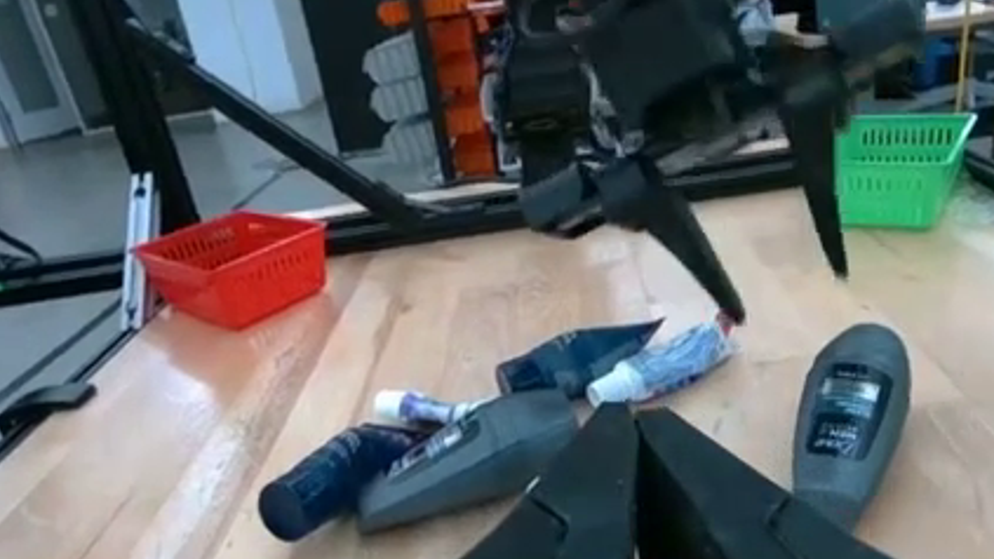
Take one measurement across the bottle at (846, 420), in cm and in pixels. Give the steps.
True size ≈ 4.4 cm
Endpoints: (799, 404), (899, 438)
Apparent size = √((899 − 799)² + (438 − 404)²) = 106 px
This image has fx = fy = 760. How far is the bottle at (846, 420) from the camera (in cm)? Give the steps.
Distance from the camera = focal length × true size / apparent size = 760 × 4.4 / 106 = 31.5 cm
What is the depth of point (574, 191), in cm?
34.6
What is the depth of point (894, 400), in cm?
34.3
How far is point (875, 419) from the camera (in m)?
0.332
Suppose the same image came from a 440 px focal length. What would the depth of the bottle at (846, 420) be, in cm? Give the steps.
Distance from the camera = focal length × true size / apparent size = 440 × 4.4 / 106 = 18.3 cm
